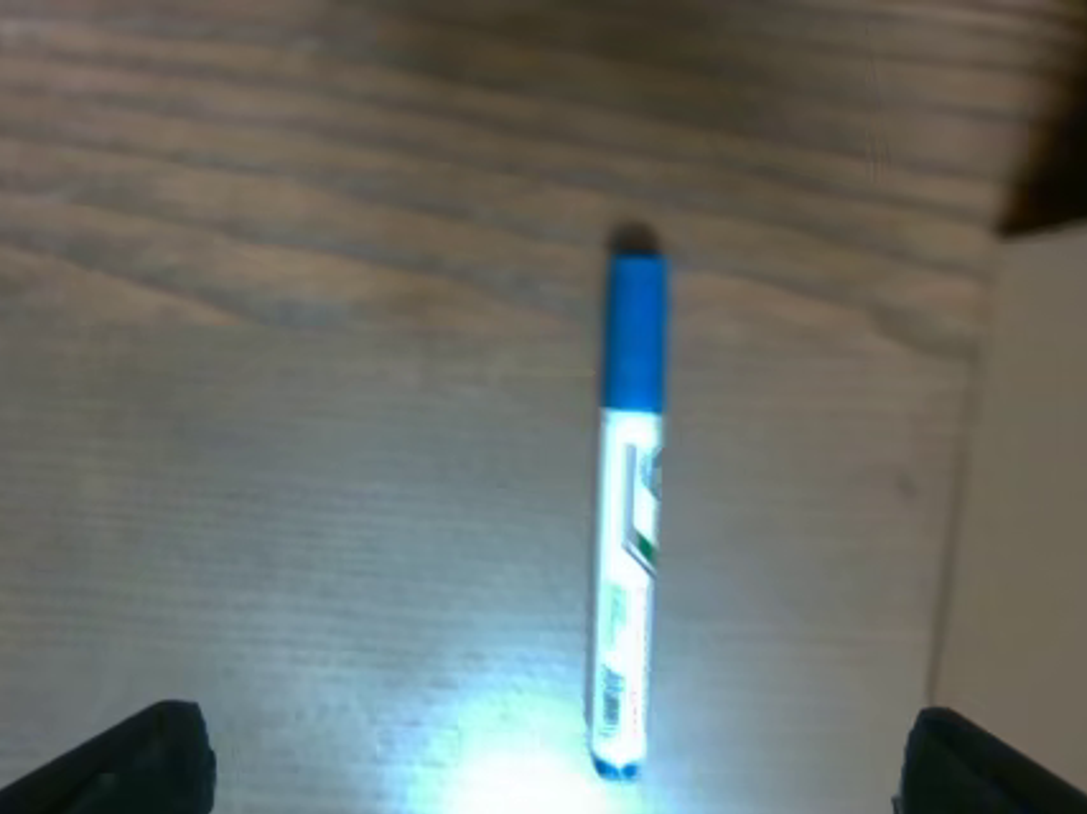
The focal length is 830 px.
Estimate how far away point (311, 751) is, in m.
0.23
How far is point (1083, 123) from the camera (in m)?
0.22
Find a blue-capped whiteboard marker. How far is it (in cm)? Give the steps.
Location: (637, 296)
Edges: (617, 777), (639, 231)
Size in pixels = √((639 − 617)² + (777 − 231)²) = 546 px
True size ≈ 14.5 cm
Distance = focal length × true size ÷ size in pixels = 830 × 14.5 ÷ 546 = 22.0 cm
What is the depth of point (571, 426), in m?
0.22
